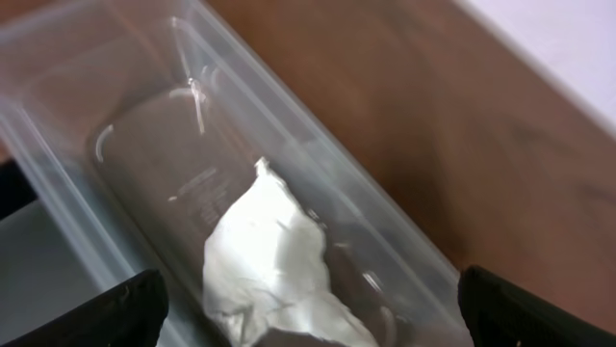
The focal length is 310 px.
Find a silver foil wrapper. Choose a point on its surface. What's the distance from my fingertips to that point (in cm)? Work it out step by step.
Where the fingertips would meet: pixel (307, 284), depth ≈ 9.5 cm
Silver foil wrapper: pixel (266, 274), depth ≈ 21.9 cm
Forward = object depth - fingertip depth = 21.9 - 9.5 = 12.4 cm
Right of the fingertips ≈ -3.0 cm
Down from the fingertips ≈ 3.6 cm
Distance = √(forward² + right² + down²) = √(12.4² + (-3.0)² + 3.6²) = 13.3 cm
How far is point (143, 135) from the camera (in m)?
0.266
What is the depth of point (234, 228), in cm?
23.3
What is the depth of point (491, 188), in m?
0.302
